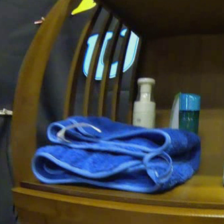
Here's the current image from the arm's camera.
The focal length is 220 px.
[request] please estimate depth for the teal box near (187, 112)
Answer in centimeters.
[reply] Roughly 37.2 cm.
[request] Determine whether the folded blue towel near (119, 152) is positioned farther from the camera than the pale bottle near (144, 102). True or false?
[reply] False
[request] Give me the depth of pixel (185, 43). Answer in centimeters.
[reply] Close to 54.2 cm.
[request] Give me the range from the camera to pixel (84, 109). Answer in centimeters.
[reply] Close to 39.5 cm.
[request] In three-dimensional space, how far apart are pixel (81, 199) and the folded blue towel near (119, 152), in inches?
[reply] roughly 2.4 in
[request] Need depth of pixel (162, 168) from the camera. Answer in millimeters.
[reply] Somewhere near 181 mm.
